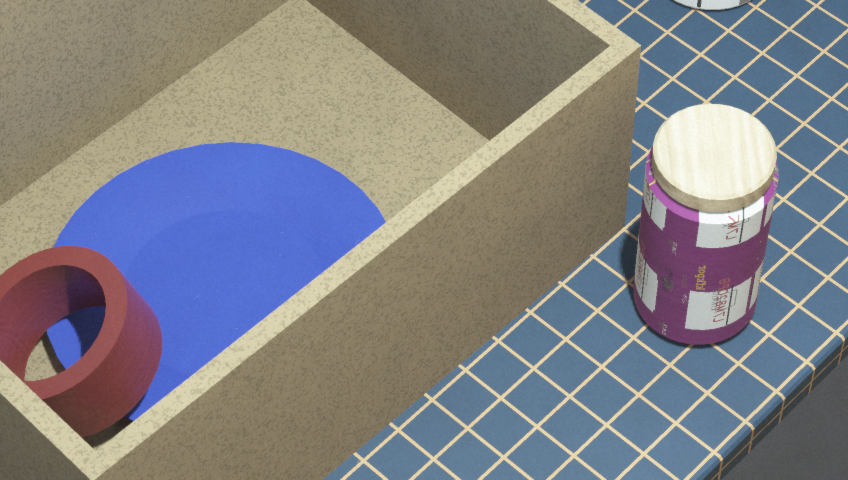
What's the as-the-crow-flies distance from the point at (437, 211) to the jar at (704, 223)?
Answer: 0.15 m
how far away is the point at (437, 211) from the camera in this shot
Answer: 1.21 m
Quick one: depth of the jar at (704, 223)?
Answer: 1.25 m
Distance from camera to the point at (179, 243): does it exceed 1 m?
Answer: yes
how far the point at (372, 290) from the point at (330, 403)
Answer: 0.08 m
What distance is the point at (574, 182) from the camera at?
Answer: 1.31 m
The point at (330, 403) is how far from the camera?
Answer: 1.25 m
